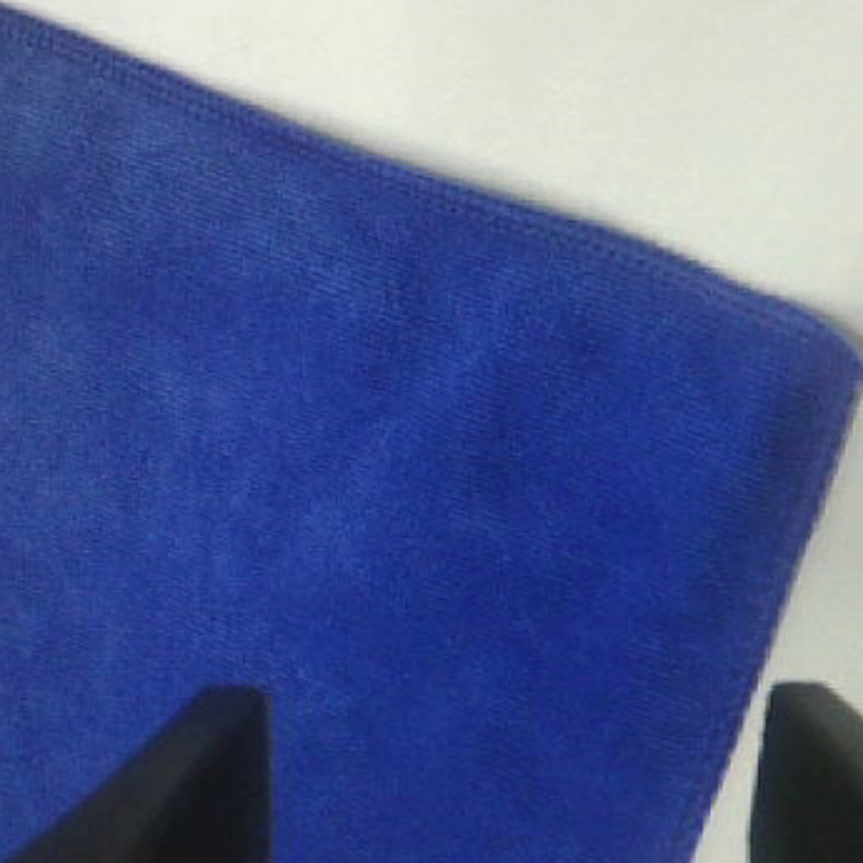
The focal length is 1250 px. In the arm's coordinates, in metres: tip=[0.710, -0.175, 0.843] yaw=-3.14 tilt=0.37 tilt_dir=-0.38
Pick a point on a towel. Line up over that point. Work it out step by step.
Towel: at (126, 393)
Spot straight below the gripper: (704, 503)
Gap right in the picture ≈ -0.120 m
Gap up in the picture ≈ 0.010 m
Picture right, in the arm's axes = (cos(yaw), sin(yaw)) = (cos(-3.14), sin(-3.14)) = (-1.000, -0.002)
Picture up, in the arm's axes = (-sin(yaw), cos(yaw)) = (0.002, -1.000)
Move = gap right × picture right + gap up × picture up = -0.120 × (-1.000, -0.002) + 0.010 × (0.002, -1.000) = (0.120, -0.010) m
Goal = tip + move = (0.710, -0.175) + (0.120, -0.010) = (0.830, -0.185) m
Distance to move = √(0.120² + (-0.010)²) = 0.120 m
Lined up before the move (within 0.02 m)? 0.120 ≥ 0.02, so no
